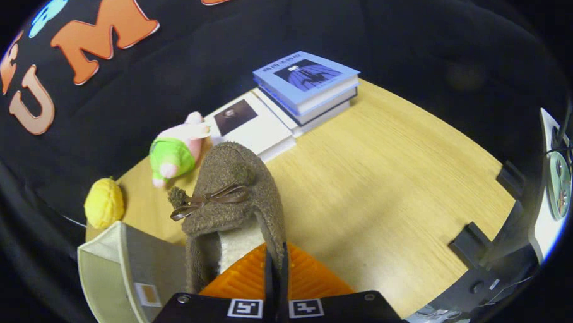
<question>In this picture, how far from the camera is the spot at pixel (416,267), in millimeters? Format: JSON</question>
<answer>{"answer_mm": 201}</answer>
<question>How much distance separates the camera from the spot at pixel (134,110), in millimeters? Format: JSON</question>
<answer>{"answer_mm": 562}</answer>
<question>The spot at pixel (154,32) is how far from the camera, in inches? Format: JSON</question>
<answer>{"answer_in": 16.7}</answer>
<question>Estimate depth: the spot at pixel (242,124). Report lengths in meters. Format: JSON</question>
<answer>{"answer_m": 0.477}</answer>
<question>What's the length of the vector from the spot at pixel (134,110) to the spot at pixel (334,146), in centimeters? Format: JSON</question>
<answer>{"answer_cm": 67.0}</answer>
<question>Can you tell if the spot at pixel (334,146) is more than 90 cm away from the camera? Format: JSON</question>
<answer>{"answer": false}</answer>
